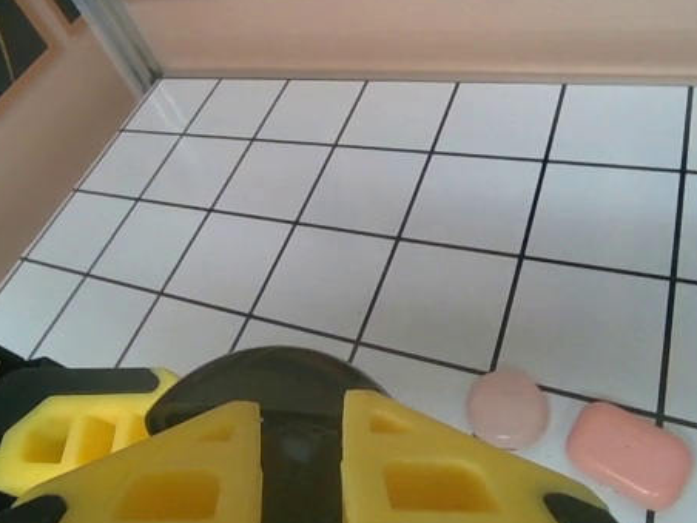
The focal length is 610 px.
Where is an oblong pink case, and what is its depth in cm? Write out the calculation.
Location: (619, 448)
Edge pixels: (613, 488), (646, 421)
Apparent size = sqrt((646 - 613)^2 + (488 - 421)^2) = 75 px
Real size ≈ 4.4 cm
Depth = focal length * real size / apparent size = 610 * 4.4 / 75 = 35.8 cm
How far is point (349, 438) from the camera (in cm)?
7.6
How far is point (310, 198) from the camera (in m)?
0.579
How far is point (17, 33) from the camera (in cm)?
70.7
